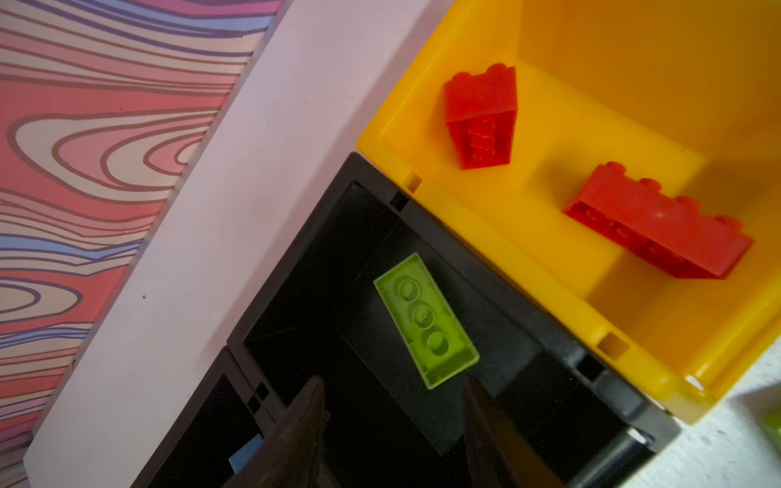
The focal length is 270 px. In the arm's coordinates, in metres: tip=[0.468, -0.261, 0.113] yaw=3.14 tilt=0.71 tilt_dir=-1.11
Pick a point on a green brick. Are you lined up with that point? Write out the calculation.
Green brick: pixel (426, 318)
Where the gripper would land if it went straight down: (433, 353)
Gap right in the image ≈ -0.003 m
Gap up in the image ≈ 0.018 m
Image right, in the arm's axes = (cos(yaw), sin(yaw)) = (cos(3.14), sin(3.14)) = (-1.000, 0.002)
Image up, in the arm's axes = (-sin(yaw), cos(yaw)) = (-0.002, -1.000)
Move = gap right × image right + gap up × image up = -0.003 × (-1.000, 0.002) + 0.018 × (-0.002, -1.000) = (0.003, -0.018) m
Target = tip + move = (0.468, -0.261) + (0.003, -0.018) = (0.471, -0.279) m
Length of the move = √(0.003² + (-0.018)²) = 0.018 m
Lined up (within 0.02 m)? 0.018 < 0.02, so yes
